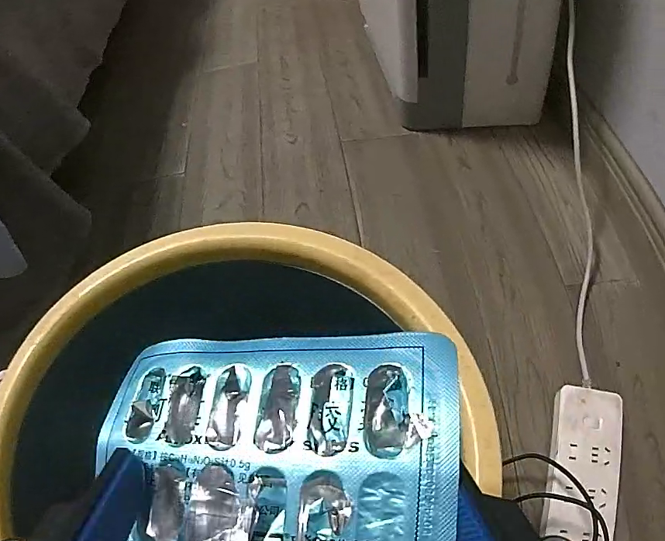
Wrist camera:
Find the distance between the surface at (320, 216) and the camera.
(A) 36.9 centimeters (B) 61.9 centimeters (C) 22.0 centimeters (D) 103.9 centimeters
B
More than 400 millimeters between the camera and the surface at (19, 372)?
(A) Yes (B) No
B
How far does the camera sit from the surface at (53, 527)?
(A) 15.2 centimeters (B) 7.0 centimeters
B
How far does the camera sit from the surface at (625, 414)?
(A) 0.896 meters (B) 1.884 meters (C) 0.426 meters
C
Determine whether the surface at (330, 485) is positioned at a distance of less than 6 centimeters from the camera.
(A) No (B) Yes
A
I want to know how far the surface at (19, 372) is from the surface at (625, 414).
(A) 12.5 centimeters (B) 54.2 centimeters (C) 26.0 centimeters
B
